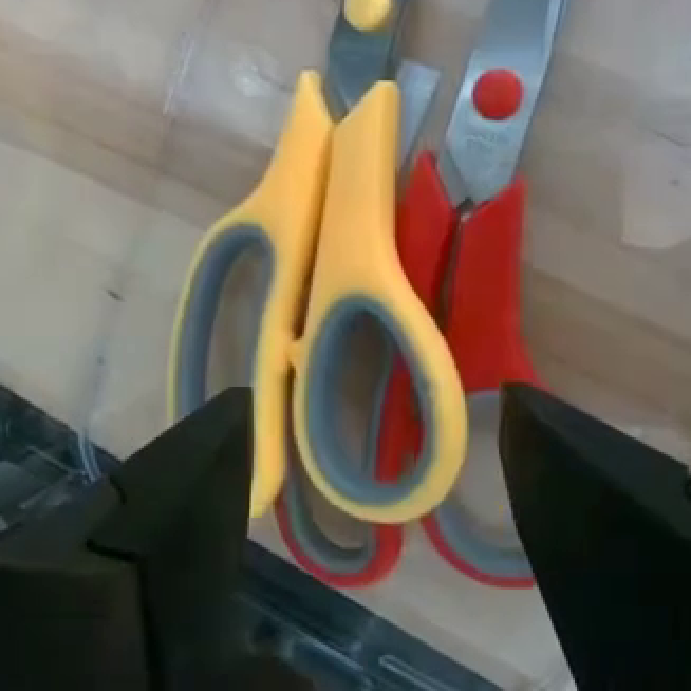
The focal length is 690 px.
Facing the camera, which way do I nudge the yellow scissors at (313, 216) so it gets nearer the red scissors at (459, 216), my left or right?
=> left
Picture this frame reflected across its vertical center line. On which side of the red scissors at (459, 216), left or right, does the yellow scissors at (313, 216) land?
=> right
